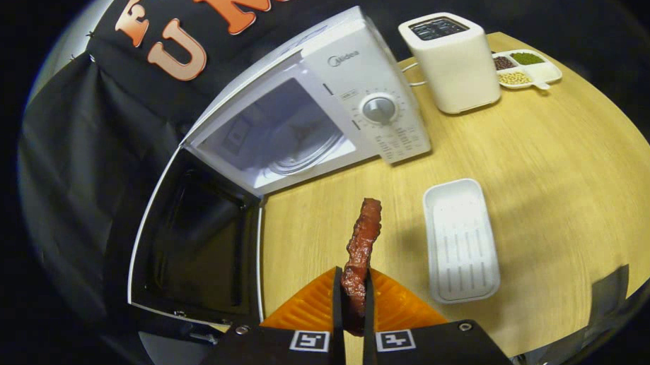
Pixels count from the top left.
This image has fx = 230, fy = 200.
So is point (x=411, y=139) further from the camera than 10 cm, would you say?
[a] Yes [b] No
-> [a] Yes
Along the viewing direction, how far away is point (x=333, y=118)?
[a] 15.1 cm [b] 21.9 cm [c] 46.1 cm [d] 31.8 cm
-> [d] 31.8 cm
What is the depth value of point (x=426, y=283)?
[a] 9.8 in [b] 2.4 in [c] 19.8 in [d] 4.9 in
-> [a] 9.8 in
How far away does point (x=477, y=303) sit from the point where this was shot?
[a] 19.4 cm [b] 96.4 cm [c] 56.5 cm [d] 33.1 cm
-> [a] 19.4 cm
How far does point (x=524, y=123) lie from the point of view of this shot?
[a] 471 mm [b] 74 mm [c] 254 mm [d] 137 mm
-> [c] 254 mm
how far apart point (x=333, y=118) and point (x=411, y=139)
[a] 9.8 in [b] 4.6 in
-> [b] 4.6 in
